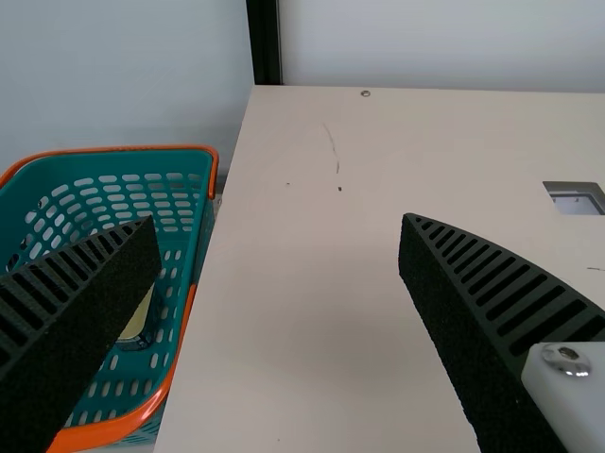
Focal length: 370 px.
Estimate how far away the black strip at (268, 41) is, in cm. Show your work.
Physical span ≈ 4.0 cm
Edge pixels: (250, 43), (279, 41)
Span in the image = sqrt((279 - 250)^2 + (43 - 41)^2) = 29 px
Depth = focal length * physical span / span in the image = 370 * 4.0 / 29 = 51.0 cm
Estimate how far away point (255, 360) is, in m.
0.286
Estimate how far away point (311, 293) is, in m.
0.326
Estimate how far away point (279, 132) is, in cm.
47.8
